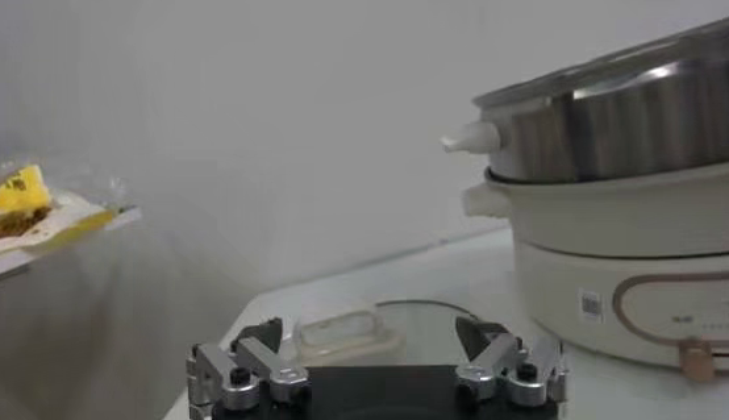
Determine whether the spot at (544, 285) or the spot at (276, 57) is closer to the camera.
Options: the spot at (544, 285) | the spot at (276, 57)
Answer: the spot at (544, 285)
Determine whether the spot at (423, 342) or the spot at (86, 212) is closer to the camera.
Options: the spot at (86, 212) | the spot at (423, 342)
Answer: the spot at (423, 342)
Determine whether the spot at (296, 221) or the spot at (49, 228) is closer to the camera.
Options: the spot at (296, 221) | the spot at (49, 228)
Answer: the spot at (49, 228)
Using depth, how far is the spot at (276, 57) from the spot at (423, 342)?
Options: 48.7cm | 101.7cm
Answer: 48.7cm
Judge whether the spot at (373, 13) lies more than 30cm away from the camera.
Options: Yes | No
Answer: Yes
